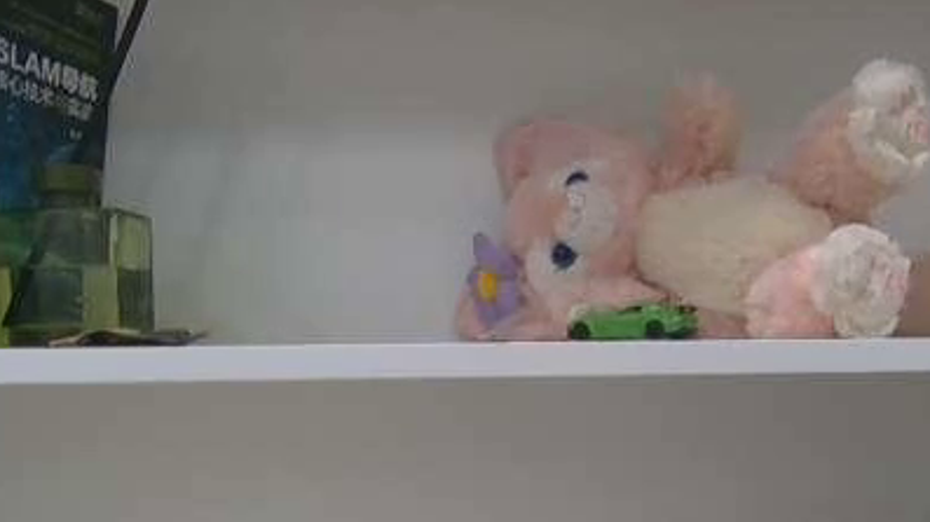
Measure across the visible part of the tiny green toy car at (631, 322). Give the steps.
Actual size ≈ 7.7 cm
Endpoints: (572, 325), (696, 319)
Apparent size = sqrt((696 - 572)^2 + (325 - 319)^2) = 124 px
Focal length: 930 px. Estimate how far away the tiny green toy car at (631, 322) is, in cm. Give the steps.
Depth = focal length * actual size / apparent size = 930 * 7.7 / 124 = 57.8 cm
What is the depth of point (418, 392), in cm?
72.3
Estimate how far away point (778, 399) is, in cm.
73.9
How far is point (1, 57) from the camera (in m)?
0.58
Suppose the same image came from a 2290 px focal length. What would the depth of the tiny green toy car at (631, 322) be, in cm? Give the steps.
Depth = focal length * actual size / apparent size = 2290 * 7.7 / 124 = 142.2 cm
